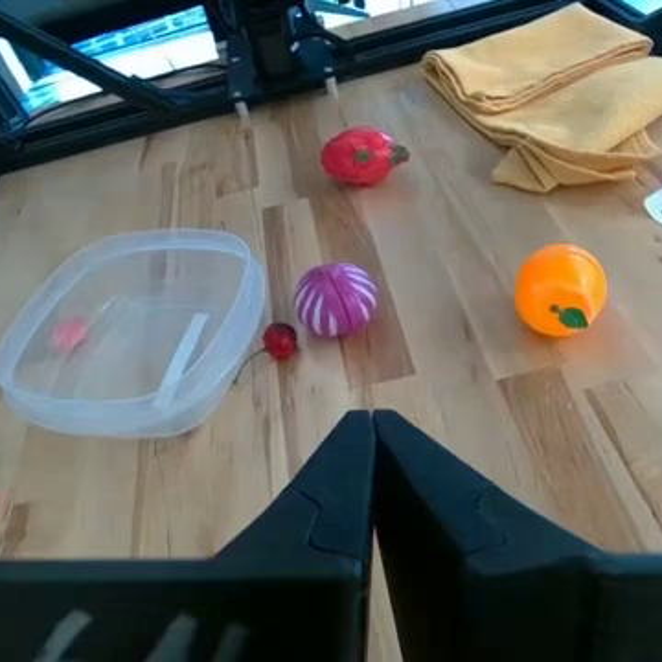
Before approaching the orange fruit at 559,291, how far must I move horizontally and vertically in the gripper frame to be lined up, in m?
0.130 m to the right / 0.045 m down
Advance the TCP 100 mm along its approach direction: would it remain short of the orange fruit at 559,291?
yes
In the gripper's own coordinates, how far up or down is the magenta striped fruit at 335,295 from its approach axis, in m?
0.061 m down
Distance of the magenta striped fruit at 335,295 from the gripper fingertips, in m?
roughly 0.293 m
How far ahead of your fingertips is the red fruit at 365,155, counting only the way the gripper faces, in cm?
roughly 44.2 cm
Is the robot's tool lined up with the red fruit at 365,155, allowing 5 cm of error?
yes
